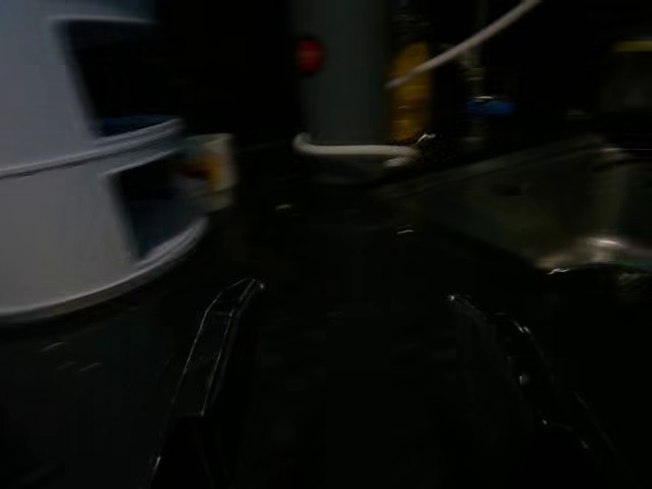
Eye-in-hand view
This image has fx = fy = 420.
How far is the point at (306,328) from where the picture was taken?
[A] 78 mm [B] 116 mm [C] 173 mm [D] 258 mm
[D]
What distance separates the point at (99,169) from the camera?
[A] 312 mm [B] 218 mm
[A]
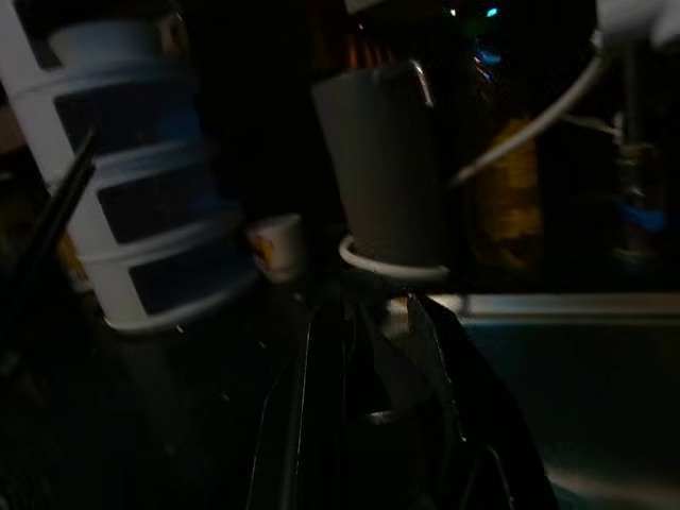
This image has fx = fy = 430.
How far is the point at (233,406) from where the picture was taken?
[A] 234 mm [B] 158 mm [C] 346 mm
[C]
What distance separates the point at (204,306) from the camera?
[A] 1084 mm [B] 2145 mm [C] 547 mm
[C]
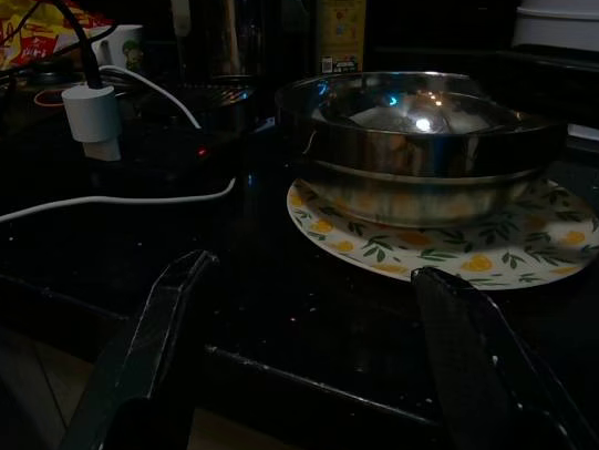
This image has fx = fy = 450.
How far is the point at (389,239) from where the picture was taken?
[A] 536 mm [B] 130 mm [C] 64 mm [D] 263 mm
[D]
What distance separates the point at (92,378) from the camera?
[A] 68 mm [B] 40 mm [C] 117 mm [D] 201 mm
[A]
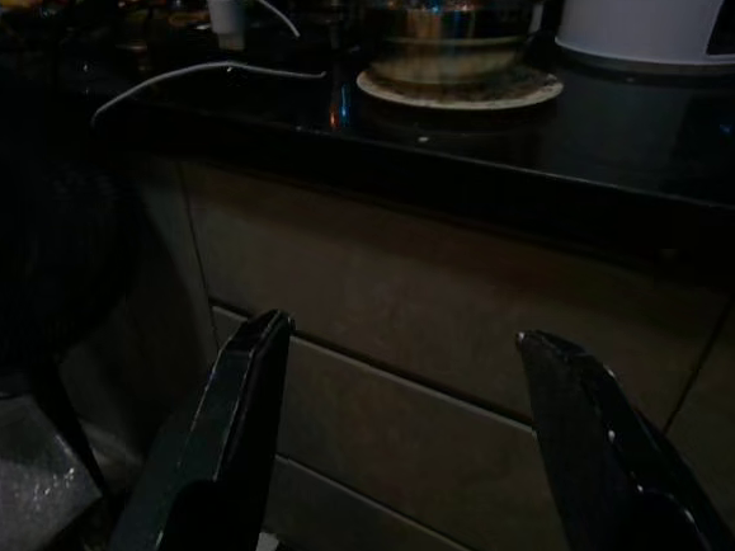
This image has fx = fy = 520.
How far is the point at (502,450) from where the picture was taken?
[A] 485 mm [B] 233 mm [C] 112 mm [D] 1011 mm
[A]
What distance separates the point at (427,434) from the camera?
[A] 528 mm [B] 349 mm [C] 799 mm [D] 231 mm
[A]
